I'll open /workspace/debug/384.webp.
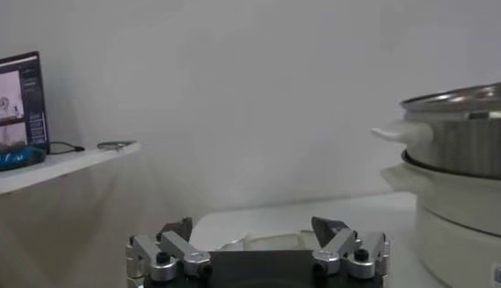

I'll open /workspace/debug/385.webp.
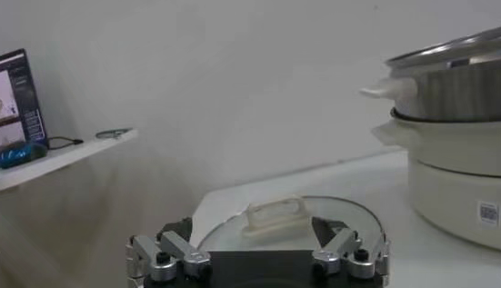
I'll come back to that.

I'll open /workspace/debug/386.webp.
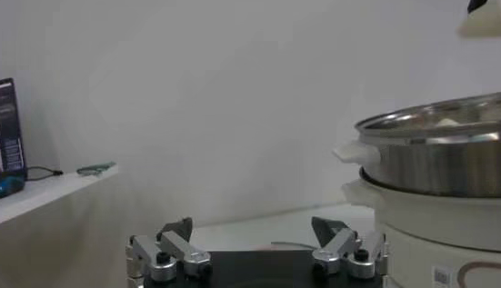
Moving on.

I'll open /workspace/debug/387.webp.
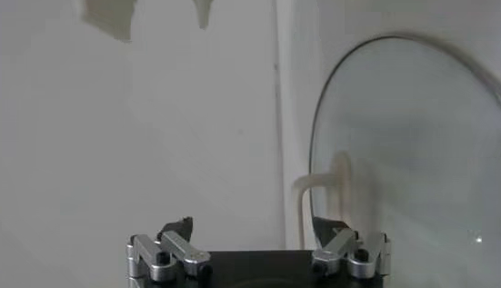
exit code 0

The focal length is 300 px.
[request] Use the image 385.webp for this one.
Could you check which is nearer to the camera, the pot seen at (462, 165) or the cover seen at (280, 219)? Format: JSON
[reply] {"estimate": "pot"}
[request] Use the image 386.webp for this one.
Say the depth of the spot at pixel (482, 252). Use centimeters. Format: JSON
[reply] {"estimate_cm": 30.7}
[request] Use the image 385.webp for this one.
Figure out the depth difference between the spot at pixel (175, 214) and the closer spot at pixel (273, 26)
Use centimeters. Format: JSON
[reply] {"estimate_cm": 13.2}
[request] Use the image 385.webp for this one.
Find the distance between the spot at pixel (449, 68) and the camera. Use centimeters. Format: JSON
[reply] {"estimate_cm": 30.2}
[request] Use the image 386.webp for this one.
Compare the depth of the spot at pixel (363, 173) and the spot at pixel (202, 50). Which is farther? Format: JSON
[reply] {"estimate": "spot at pixel (202, 50)"}
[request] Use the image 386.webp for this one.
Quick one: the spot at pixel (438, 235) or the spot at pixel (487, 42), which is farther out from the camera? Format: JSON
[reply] {"estimate": "spot at pixel (487, 42)"}
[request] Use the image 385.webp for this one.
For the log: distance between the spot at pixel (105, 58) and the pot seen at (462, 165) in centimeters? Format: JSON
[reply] {"estimate_cm": 77.0}
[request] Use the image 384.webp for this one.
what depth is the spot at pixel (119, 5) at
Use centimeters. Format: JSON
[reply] {"estimate_cm": 72.7}
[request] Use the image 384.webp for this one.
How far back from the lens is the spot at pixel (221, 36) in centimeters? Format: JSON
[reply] {"estimate_cm": 70.2}
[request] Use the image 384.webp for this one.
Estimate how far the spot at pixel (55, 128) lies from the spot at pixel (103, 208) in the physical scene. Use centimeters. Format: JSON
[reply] {"estimate_cm": 25.8}
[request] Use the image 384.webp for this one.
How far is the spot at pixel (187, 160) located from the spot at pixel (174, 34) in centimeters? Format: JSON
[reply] {"estimate_cm": 31.0}
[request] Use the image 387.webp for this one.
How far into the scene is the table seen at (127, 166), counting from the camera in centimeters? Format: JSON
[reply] {"estimate_cm": 51.7}
